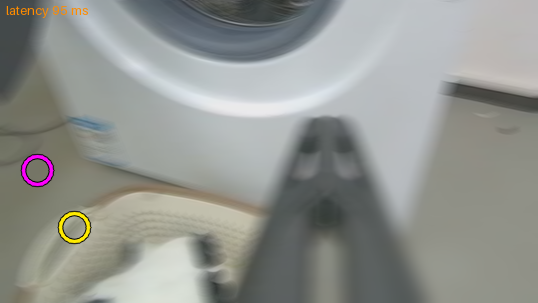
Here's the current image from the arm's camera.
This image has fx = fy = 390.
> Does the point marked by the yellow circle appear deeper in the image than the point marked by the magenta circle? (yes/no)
no
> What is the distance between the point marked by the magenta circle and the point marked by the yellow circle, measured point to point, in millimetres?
Around 196 mm, point to point.
